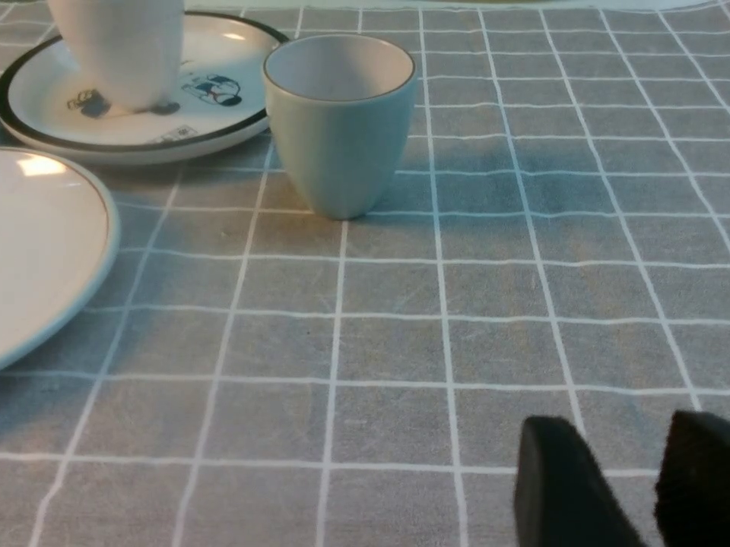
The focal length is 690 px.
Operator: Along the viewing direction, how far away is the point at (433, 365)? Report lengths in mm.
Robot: roughly 291 mm
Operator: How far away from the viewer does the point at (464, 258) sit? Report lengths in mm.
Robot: roughly 342 mm
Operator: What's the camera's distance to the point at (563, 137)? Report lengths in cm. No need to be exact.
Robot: roughly 43 cm
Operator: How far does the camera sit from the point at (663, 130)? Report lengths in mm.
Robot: roughly 430 mm
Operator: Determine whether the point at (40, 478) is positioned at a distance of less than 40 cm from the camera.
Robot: yep
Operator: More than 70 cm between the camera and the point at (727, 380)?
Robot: nope
